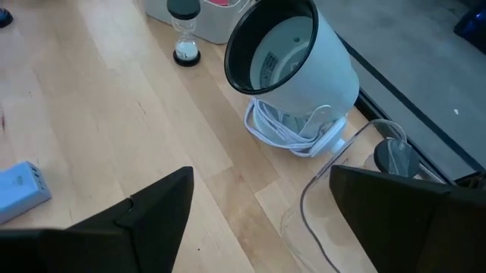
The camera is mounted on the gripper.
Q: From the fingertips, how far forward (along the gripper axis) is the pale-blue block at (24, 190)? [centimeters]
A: About 13.0 centimeters.
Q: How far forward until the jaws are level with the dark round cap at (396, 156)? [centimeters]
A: About 14.0 centimeters.
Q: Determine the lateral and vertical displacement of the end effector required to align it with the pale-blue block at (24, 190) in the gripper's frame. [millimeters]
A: Left: 244 millimeters, then down: 92 millimeters.
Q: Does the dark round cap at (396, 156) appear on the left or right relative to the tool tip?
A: Right.
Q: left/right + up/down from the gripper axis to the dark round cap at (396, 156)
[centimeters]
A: Right: 15.2 centimeters, then down: 5.6 centimeters.
